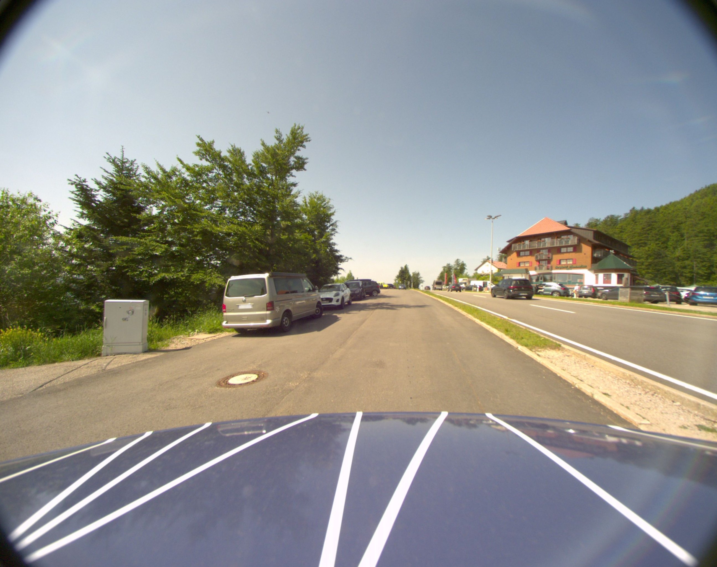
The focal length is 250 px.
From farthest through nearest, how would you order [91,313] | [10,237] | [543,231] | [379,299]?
1. [543,231]
2. [379,299]
3. [91,313]
4. [10,237]

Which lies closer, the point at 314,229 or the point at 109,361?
the point at 109,361

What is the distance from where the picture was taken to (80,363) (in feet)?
19.1

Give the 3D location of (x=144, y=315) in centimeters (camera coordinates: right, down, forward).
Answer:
(-553, 75, 646)

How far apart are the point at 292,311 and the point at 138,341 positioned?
13.3 ft

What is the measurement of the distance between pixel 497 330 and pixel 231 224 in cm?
1153

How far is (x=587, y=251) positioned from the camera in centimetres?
5743

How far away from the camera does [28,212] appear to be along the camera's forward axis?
9.19 meters

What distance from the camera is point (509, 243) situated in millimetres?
69944

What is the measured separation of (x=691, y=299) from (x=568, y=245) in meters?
47.6

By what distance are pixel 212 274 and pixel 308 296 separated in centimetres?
474

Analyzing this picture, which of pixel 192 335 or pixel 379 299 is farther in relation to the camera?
pixel 379 299

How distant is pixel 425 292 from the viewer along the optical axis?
3158 cm

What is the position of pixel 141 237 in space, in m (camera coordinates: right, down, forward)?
(-9.80, -2.17, 11.30)

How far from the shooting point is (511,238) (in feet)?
236

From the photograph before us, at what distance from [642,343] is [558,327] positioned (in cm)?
216

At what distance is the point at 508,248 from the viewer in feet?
232

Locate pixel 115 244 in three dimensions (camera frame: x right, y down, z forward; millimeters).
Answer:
(-10348, -1751, 10650)

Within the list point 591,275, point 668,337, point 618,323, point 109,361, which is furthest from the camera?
point 591,275

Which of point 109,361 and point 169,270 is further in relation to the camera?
point 169,270

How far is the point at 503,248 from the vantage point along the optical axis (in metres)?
71.3

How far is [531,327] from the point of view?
839cm

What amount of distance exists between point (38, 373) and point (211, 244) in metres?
6.81
